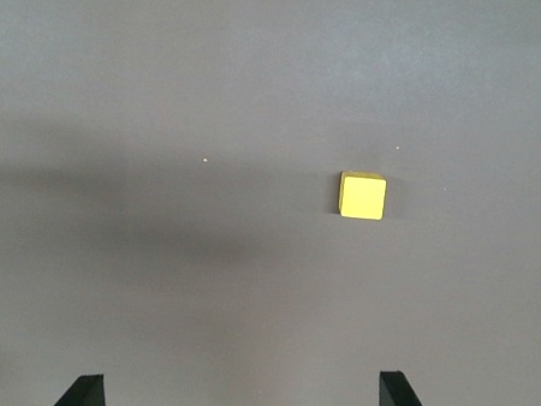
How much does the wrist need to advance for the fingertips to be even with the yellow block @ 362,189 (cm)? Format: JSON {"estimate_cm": 39.6}
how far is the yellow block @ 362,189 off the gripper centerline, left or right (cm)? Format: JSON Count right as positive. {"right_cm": 12.0}
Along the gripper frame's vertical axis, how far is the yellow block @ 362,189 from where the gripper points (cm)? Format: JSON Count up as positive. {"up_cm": 4.1}
